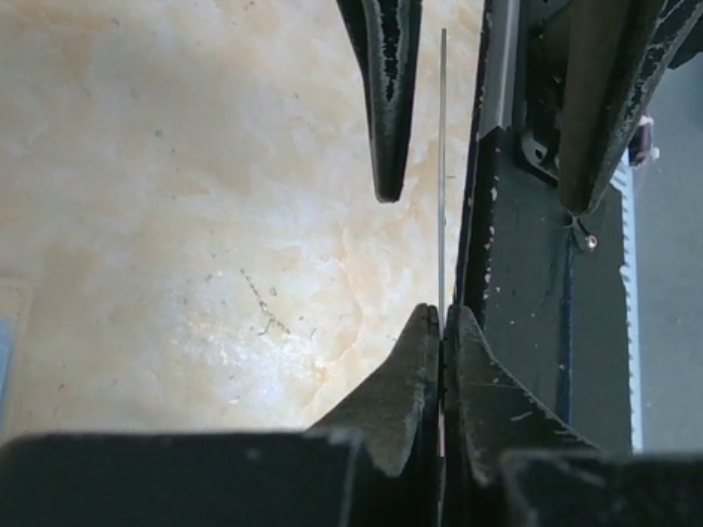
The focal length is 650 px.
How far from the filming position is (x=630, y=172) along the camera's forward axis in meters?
0.45

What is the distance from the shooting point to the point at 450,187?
1.144 ft

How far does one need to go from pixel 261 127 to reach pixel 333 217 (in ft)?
0.17

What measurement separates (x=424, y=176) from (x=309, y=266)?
0.09 metres

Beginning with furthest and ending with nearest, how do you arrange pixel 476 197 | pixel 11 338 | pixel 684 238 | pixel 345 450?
pixel 684 238
pixel 476 197
pixel 11 338
pixel 345 450

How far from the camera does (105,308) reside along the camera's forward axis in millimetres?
239

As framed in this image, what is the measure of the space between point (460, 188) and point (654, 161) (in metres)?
0.21

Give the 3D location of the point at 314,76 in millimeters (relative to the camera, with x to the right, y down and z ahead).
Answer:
(-17, -92, 321)

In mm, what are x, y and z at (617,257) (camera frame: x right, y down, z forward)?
(173, -4, 402)

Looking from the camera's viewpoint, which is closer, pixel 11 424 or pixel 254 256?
pixel 11 424

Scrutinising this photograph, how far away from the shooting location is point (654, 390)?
15.16 inches

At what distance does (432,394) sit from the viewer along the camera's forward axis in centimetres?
9.3

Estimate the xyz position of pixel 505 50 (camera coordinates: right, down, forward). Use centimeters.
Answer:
(10.1, -14.1, 41.0)

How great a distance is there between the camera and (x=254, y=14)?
0.31 metres

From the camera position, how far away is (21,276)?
8.99 inches

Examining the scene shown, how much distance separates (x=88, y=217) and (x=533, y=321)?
0.732ft

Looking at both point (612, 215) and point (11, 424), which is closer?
point (11, 424)

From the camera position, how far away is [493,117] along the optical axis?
0.39 meters

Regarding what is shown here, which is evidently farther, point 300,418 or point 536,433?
point 300,418

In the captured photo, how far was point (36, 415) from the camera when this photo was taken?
0.717 ft

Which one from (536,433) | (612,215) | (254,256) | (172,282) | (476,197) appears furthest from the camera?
(612,215)

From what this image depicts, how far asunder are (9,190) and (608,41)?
0.671 feet

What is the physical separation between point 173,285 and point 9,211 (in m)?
0.06
